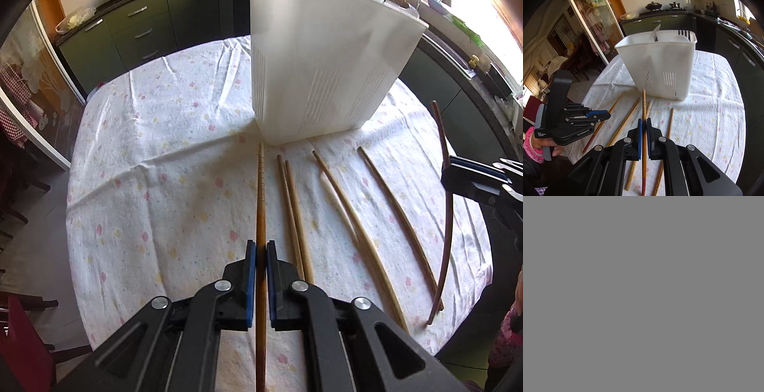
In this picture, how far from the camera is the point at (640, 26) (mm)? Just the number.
1316
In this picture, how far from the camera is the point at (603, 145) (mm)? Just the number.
215
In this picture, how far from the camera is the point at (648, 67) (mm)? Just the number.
165
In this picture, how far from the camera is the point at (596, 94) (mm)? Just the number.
343
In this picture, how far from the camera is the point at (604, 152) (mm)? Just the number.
64
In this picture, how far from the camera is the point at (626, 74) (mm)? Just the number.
351
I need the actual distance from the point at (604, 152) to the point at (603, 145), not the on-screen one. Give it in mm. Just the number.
187
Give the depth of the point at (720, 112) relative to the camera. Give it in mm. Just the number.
172
